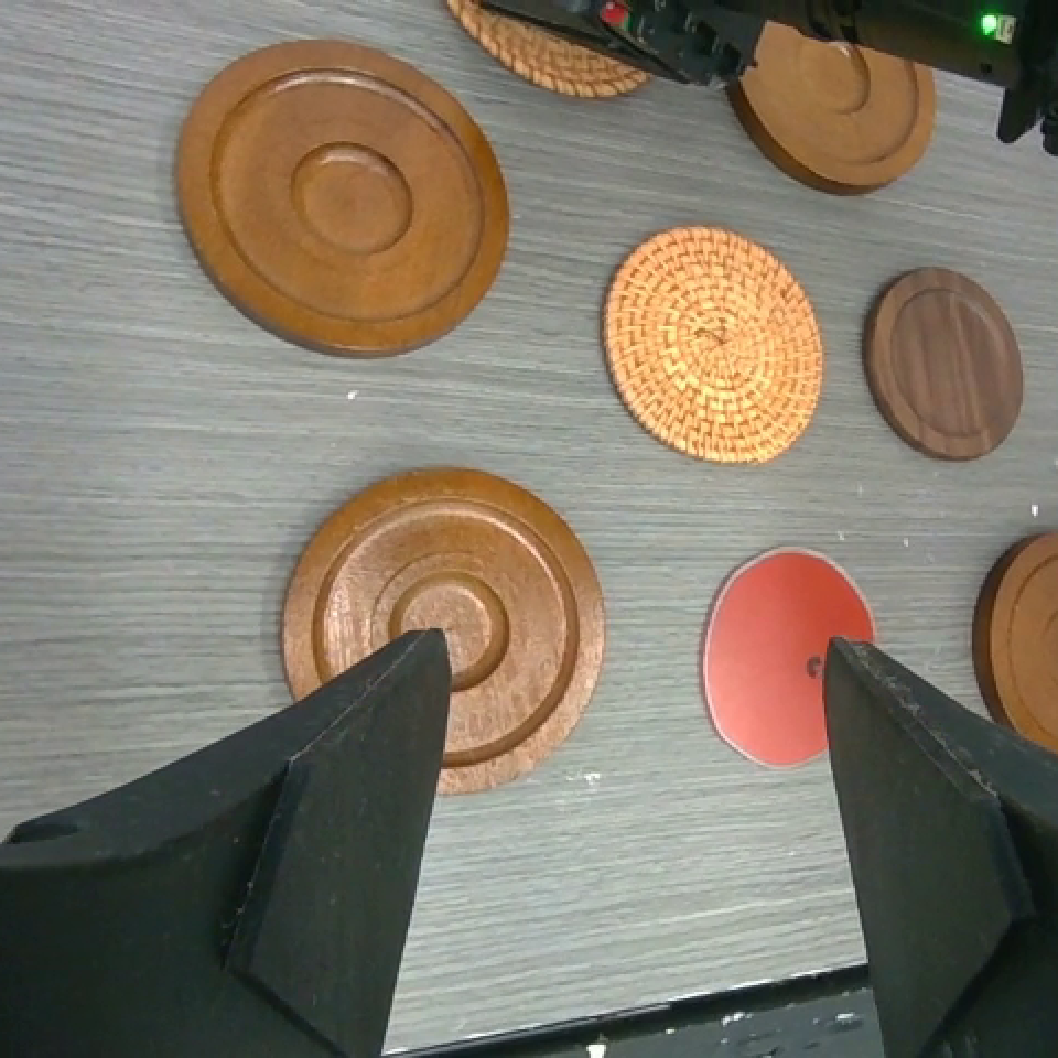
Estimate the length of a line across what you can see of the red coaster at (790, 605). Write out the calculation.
True size ≈ 8.6 cm
Endpoints: (739, 749), (819, 556)
Size in the image = √((819 − 739)² + (749 − 556)²) = 209 px
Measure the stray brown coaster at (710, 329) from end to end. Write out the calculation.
True size ≈ 9.5 cm
Endpoints: (714, 230), (714, 459)
Size in the image = 459 − 230 = 229 px
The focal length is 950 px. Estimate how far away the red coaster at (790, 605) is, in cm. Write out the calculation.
Depth = focal length × true size / size in the image = 950 × 8.6 / 209 = 39.1 cm
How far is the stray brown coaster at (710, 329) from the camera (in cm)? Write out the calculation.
Depth = focal length × true size / size in the image = 950 × 9.5 / 229 = 39.4 cm
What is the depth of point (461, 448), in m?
0.34
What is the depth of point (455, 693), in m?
0.32
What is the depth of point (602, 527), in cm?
35.8
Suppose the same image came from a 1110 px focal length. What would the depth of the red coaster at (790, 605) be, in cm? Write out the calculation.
Depth = focal length × true size / size in the image = 1110 × 8.6 / 209 = 45.7 cm
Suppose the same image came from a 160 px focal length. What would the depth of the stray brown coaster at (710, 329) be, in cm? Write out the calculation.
Depth = focal length × true size / size in the image = 160 × 9.5 / 229 = 6.6 cm
